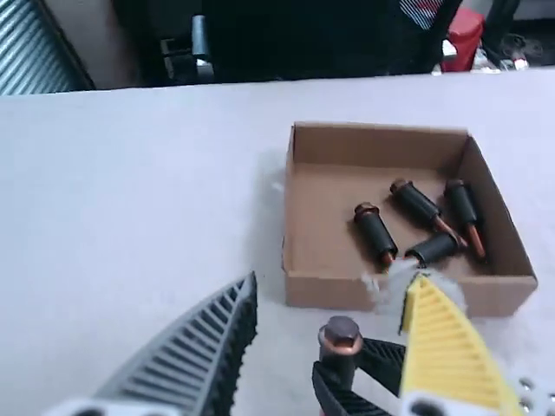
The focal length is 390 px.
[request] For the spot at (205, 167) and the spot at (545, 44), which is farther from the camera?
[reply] spot at (545, 44)
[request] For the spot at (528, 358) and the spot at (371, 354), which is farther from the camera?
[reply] spot at (528, 358)
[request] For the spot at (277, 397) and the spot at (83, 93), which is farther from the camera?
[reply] spot at (83, 93)
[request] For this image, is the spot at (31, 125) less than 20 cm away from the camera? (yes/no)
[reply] No.
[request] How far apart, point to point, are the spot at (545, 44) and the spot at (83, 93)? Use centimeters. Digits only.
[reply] 218.6
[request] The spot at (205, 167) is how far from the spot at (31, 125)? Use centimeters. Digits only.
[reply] 21.8
